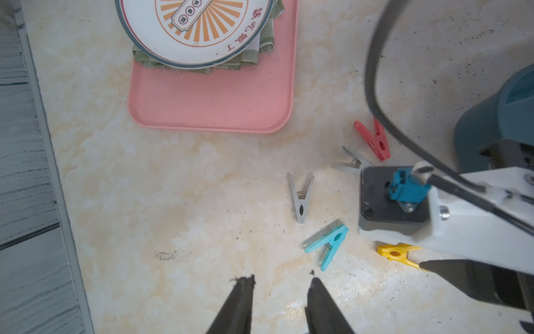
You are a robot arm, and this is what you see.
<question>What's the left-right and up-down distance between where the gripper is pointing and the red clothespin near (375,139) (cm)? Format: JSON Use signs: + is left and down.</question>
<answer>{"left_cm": -12.2, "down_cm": -2.4}</answer>
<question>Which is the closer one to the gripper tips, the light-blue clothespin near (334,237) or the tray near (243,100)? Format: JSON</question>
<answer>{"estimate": "light-blue clothespin"}</answer>
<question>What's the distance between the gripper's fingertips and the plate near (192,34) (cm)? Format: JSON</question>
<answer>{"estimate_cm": 28.8}</answer>
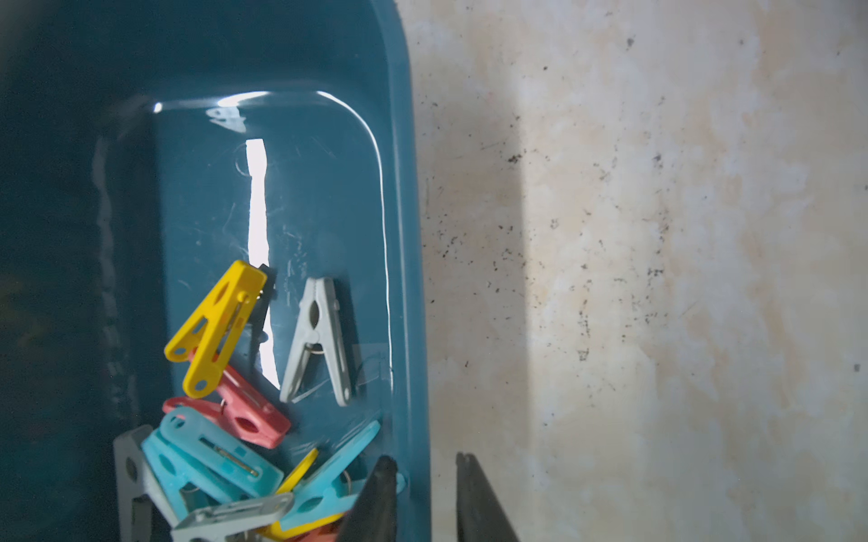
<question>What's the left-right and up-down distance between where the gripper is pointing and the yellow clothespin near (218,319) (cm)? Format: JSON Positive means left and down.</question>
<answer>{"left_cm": 9.1, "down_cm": -1.7}</answer>
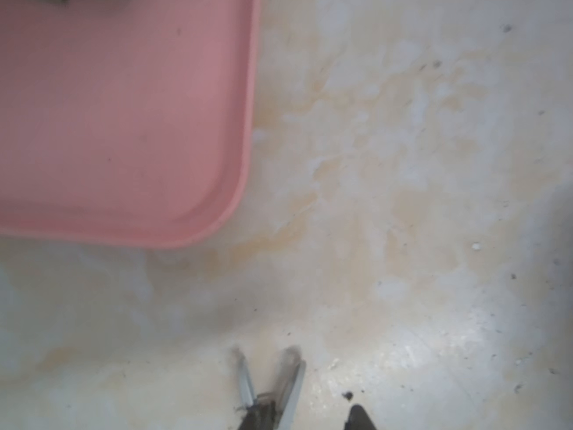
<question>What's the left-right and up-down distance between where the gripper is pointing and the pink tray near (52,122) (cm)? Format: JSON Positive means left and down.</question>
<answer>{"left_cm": 9.7, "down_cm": -7.6}</answer>
